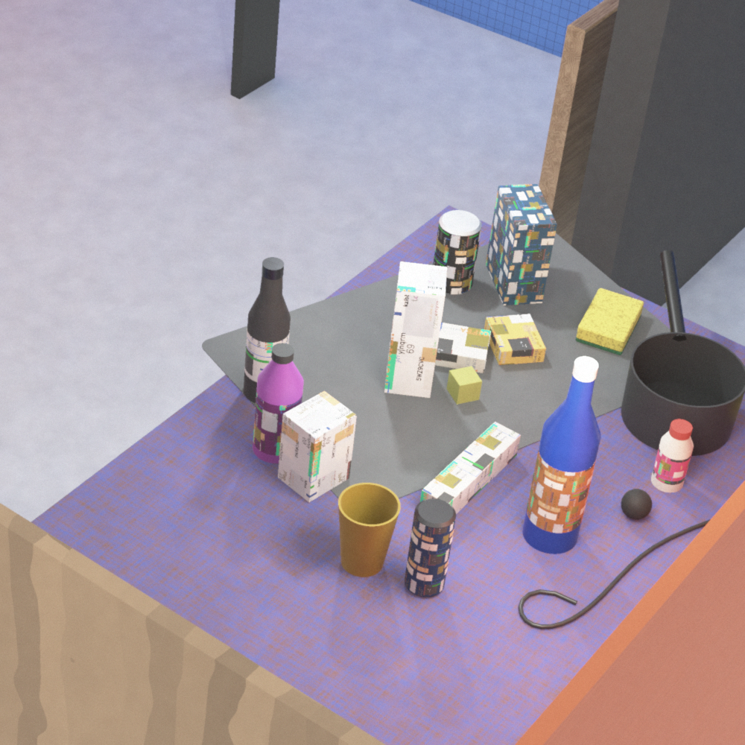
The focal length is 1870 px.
Report the point-to-point distance between the ball located at <636, 503> and the box located at <474, 467>. Report lengths in meters.
Answer:
They're about 0.23 metres apart.
What distance separates the box located at <474, 467> from the camera, in meters?
Answer:
That's 2.58 metres.
Need depth of the bottle located at <673, 457> from the camera. Report lengths in meters.
Answer:
Depth: 2.60 metres.
Report the depth value at the ball located at <636, 503>. Report lengths in meters.
Answer:
Depth: 2.56 metres.
does pixel <579, 182> sit further than 10 metres away from the lens
Answer:
no
